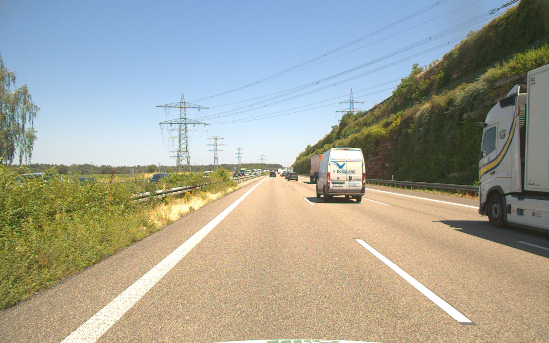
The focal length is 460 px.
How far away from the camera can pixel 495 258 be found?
8.27 m

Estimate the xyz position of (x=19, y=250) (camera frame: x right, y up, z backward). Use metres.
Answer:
(-3.30, -0.99, -5.87)

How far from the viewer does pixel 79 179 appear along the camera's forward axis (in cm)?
1031

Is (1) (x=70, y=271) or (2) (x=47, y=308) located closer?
(2) (x=47, y=308)

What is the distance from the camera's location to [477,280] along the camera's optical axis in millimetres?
6572

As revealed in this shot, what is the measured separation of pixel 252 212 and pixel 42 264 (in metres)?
11.4

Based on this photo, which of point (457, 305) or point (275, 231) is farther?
point (275, 231)

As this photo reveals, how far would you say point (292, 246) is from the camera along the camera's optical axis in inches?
371

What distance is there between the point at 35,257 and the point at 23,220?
3.64 feet

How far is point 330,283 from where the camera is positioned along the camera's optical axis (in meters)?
6.35

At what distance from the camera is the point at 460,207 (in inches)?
811

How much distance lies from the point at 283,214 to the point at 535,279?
10.5 meters

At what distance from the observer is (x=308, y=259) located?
8.04 meters

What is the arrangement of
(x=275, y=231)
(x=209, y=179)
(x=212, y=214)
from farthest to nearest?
(x=209, y=179) → (x=212, y=214) → (x=275, y=231)

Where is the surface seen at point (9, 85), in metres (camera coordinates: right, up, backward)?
(-30.22, 8.91, -51.68)

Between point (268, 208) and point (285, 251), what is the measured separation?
10.4m

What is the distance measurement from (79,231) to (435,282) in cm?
573

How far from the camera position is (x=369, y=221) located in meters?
14.6

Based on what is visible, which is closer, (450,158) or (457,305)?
(457,305)

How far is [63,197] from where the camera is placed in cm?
963

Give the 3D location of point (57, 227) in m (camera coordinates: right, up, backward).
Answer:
(-3.84, -0.97, -7.99)

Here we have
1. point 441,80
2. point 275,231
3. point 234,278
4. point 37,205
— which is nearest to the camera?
point 234,278

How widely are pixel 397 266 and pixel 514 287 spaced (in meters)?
2.04
